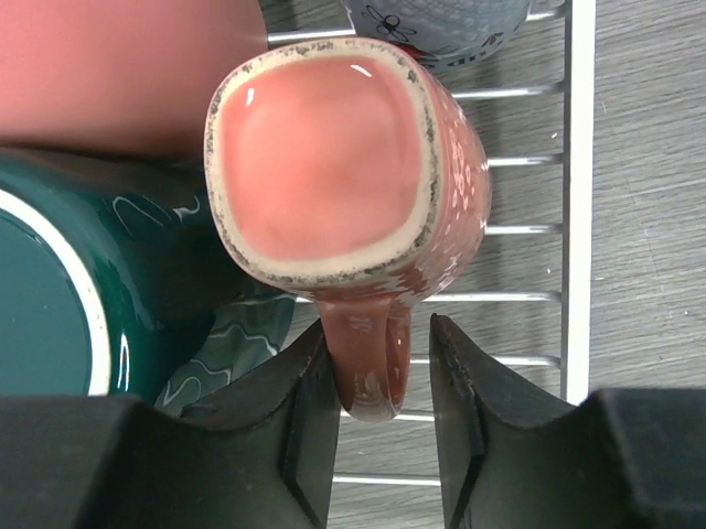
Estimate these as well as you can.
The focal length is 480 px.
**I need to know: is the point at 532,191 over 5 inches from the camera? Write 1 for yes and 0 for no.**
1

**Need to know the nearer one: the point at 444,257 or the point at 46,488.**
The point at 46,488

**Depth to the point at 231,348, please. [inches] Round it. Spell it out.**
Six inches

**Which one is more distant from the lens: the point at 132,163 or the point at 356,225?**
The point at 132,163

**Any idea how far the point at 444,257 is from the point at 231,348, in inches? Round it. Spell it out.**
Three inches

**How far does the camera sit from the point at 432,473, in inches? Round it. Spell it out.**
Nine inches

